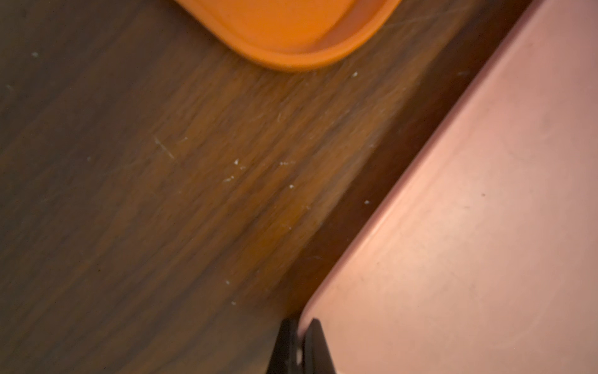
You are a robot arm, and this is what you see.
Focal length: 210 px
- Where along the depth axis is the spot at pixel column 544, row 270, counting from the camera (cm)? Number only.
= 9
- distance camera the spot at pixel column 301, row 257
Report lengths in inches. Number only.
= 3
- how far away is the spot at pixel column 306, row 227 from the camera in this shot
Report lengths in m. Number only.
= 0.08
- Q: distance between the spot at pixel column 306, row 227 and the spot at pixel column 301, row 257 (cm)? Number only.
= 1
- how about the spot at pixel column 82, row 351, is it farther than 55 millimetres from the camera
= Yes.
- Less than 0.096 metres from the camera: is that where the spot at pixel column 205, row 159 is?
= Yes.
